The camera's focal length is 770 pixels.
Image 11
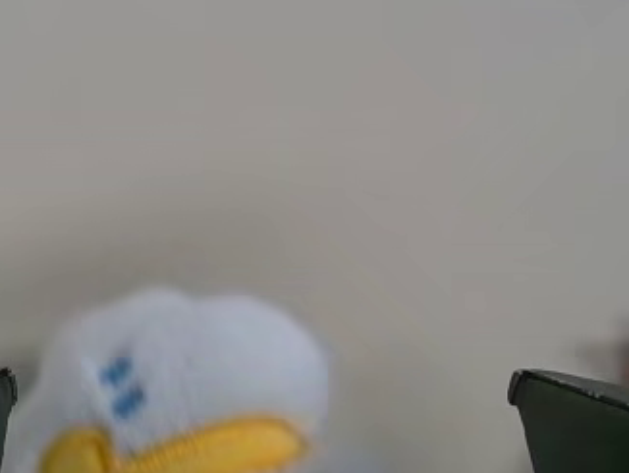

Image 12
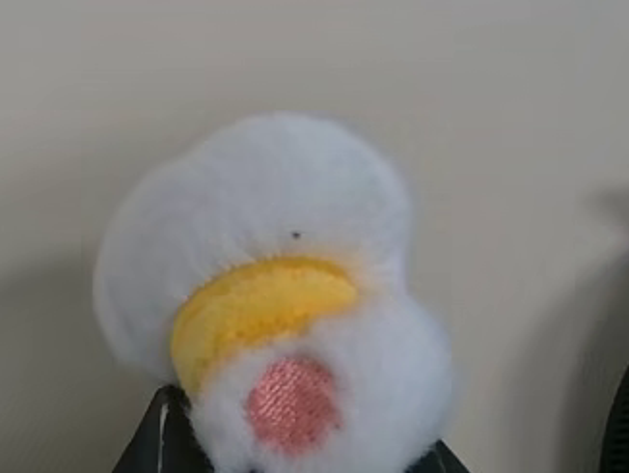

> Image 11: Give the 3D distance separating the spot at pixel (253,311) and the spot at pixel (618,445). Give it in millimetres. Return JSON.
{"value_mm": 62}
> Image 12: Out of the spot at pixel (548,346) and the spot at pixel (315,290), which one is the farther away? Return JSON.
{"value": "spot at pixel (548,346)"}
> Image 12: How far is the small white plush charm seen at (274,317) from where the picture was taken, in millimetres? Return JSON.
{"value_mm": 71}
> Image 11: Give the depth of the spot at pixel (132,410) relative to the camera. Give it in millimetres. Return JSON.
{"value_mm": 107}
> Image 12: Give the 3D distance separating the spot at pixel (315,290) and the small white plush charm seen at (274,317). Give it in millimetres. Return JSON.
{"value_mm": 5}
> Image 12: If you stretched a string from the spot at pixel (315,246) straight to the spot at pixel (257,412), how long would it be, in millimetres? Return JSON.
{"value_mm": 19}
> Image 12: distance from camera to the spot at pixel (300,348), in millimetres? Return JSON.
{"value_mm": 68}
